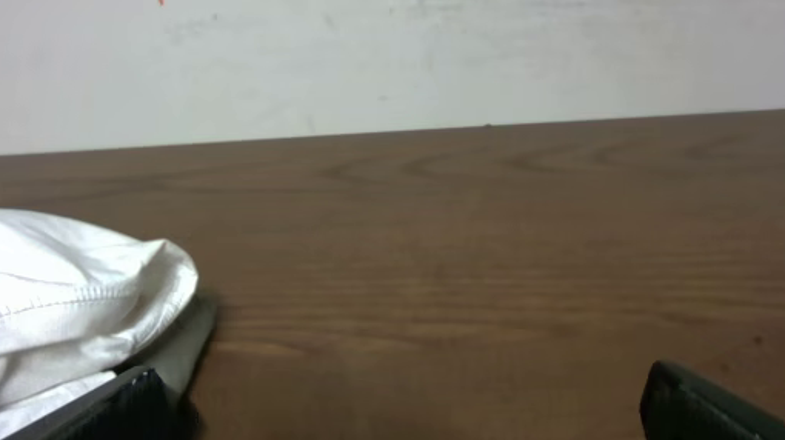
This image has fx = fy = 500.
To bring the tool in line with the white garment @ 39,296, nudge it left.
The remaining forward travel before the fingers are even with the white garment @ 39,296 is 101 mm.
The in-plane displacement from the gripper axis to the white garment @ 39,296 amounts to 149 mm to the left and 52 mm down.
